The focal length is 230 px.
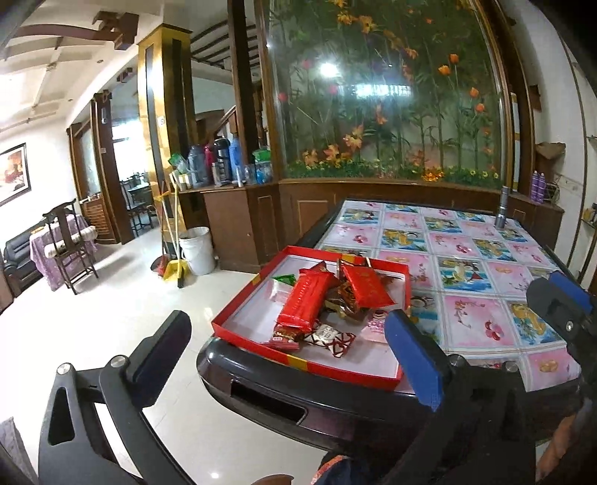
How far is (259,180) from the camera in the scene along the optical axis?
165.6cm

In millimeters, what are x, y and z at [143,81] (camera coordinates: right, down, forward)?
(-1467, -1666, 1548)

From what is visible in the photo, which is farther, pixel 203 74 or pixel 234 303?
pixel 203 74

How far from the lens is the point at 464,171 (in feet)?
3.97

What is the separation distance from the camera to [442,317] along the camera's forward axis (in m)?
0.30

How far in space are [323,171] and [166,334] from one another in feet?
5.31

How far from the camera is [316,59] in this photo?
123.4 centimetres

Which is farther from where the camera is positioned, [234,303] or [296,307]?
[234,303]

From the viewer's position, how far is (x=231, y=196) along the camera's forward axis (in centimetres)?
166.9

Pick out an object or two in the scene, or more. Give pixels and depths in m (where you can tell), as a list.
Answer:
- red square packet (364,285): 0.328 m
- long red packet (308,299): 0.311 m
- white bucket (198,250): 1.892 m
- metal flashlight (502,207)
- shallow red tray (261,343): 0.272 m

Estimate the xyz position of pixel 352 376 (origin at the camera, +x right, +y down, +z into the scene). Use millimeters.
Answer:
(73, 145, 216)

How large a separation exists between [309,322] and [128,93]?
455.5 cm

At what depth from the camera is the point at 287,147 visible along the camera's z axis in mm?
1604

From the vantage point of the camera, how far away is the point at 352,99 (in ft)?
4.24

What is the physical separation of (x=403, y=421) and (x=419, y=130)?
163.9cm

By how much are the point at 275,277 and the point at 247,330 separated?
11.8 centimetres

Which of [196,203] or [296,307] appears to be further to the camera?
[196,203]

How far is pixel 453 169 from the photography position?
4.076 ft
